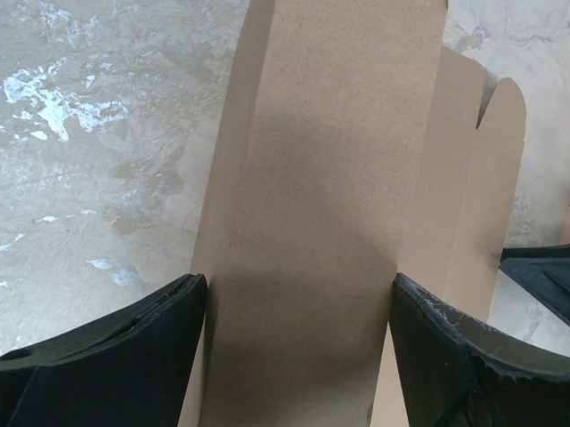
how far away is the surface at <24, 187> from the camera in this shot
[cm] 24.9 centimetres.
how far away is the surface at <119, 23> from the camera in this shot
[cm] 26.1 centimetres.
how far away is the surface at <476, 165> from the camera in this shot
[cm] 37.7 centimetres.
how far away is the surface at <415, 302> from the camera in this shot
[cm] 10.8 centimetres.
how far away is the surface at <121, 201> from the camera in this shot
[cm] 27.0 centimetres.
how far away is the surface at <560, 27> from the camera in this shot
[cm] 42.6 centimetres.
